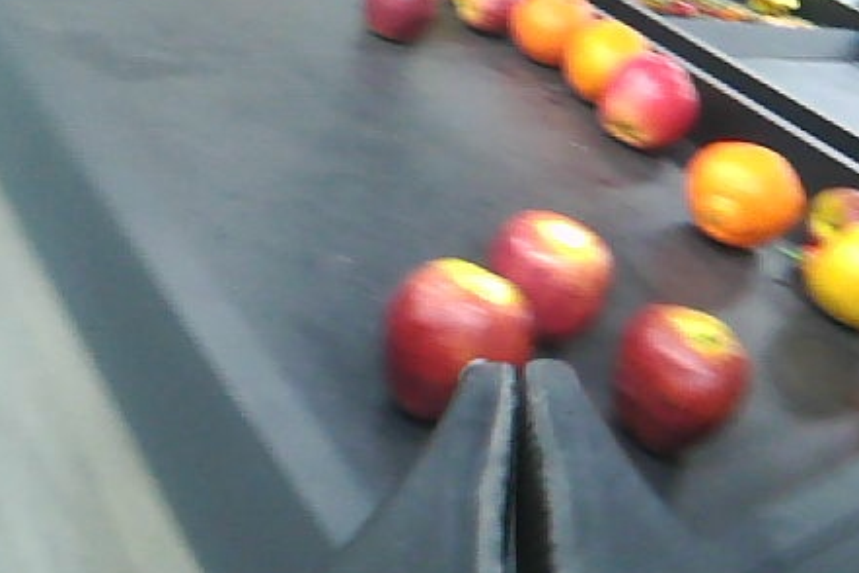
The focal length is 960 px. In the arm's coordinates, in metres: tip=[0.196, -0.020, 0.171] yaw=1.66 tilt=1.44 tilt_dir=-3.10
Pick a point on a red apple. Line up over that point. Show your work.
Red apple: pixel (454, 312)
Going straight down, the gripper lands: below the picture
Error right in the picture ≈ 0.038 m
Error up in the picture ≈ 0.306 m
Picture right, in the arm's axes = (cos(yaw), sin(yaw)) = (cos(1.66), sin(1.66)) = (-0.089, 0.996)
Picture up, in the arm's axes = (-sin(yaw), cos(yaw)) = (-0.996, -0.089)
Move = error right × picture right + error up × picture up = 0.038 × (-0.089, 0.996) + 0.306 × (-0.996, -0.089) = (-0.308, 0.011) m
New position = tip + move = (0.196, -0.020) + (-0.308, 0.011) = (-0.112, -0.009) m
Distance to move = √((-0.308)² + 0.011²) = 0.308 m
Lined up before moving (within 0.02 m)? 0.308 ≥ 0.02, so no
